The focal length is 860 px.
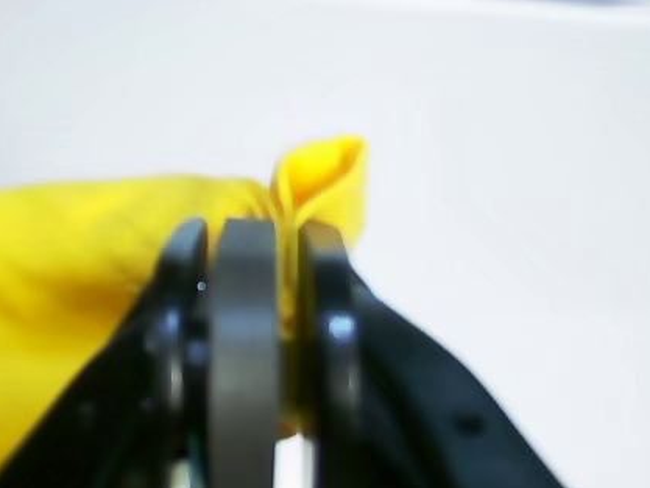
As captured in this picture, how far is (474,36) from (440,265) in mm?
164

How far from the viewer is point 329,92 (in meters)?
0.475

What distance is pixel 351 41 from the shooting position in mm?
500

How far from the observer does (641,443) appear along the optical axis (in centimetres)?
37.0

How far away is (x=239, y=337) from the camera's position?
0.300 ft

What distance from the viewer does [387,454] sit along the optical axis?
0.080 m

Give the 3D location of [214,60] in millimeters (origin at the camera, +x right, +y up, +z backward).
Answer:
(-62, 98, -480)

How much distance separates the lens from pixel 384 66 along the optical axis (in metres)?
0.492

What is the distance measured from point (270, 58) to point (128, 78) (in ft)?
0.257

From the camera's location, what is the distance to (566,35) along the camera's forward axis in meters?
0.522

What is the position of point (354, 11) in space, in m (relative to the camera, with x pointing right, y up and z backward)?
(0.015, 0.131, -0.516)

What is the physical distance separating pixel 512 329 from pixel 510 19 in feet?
0.699

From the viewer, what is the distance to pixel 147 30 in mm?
488

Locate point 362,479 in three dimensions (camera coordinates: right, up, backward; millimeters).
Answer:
(4, -24, -86)

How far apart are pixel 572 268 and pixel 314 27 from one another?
0.201m

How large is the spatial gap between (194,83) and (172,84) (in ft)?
0.038

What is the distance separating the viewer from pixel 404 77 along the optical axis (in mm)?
489

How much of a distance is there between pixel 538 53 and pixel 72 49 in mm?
260
